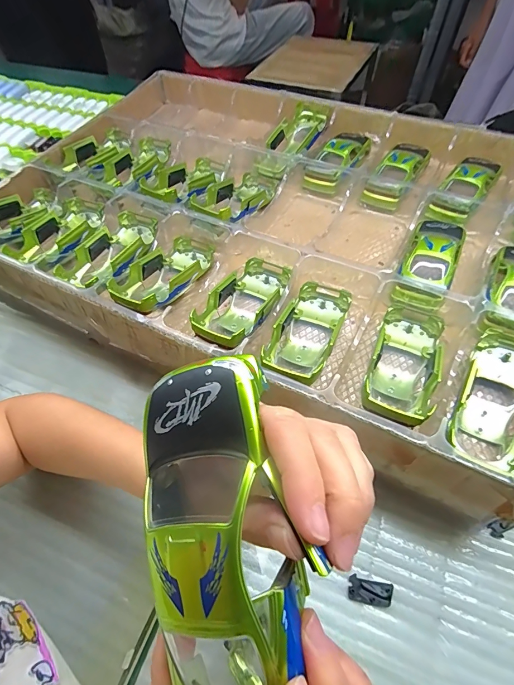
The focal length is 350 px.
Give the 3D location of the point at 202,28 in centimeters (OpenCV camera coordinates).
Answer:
(-24.8, -130.9, 163.7)

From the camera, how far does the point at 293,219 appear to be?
47.0cm

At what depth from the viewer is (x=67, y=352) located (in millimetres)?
403

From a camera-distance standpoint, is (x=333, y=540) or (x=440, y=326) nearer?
(x=333, y=540)

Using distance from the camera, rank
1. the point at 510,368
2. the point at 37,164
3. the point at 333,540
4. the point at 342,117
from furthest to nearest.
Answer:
the point at 342,117 > the point at 37,164 > the point at 510,368 > the point at 333,540

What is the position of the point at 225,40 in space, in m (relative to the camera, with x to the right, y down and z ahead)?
(-0.157, -1.309, 1.703)

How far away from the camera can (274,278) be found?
1.288 ft

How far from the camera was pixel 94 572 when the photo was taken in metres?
0.266

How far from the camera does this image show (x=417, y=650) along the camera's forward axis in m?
0.240

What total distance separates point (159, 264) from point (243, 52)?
1819mm

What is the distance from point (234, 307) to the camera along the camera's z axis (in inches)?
14.50

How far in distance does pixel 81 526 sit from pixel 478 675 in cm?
33.4

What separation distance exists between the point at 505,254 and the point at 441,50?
6.517 feet

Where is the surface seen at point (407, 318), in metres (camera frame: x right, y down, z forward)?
(0.144, -0.018, 0.354)

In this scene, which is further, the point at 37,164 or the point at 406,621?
the point at 37,164

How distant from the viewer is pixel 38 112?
0.744m

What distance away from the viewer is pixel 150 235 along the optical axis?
1.405ft

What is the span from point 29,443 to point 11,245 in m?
0.277

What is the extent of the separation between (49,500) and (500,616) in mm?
393

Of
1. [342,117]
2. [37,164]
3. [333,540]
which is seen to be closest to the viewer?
[333,540]

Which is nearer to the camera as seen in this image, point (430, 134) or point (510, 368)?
point (510, 368)

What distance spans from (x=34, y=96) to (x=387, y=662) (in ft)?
3.657

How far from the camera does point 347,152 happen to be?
49.7 cm
